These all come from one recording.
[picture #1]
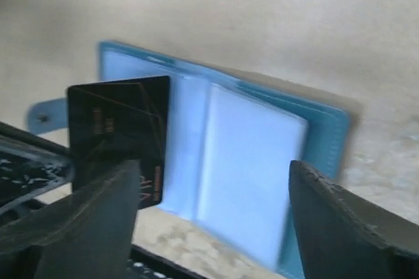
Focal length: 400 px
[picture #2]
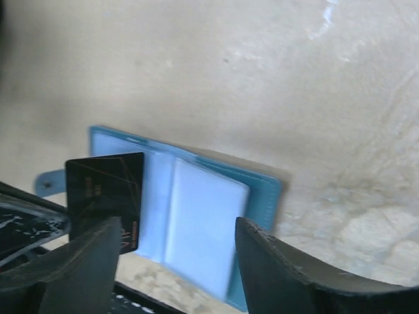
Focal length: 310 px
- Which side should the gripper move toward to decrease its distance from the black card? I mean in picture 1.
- left
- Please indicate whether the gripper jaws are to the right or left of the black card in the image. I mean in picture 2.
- right
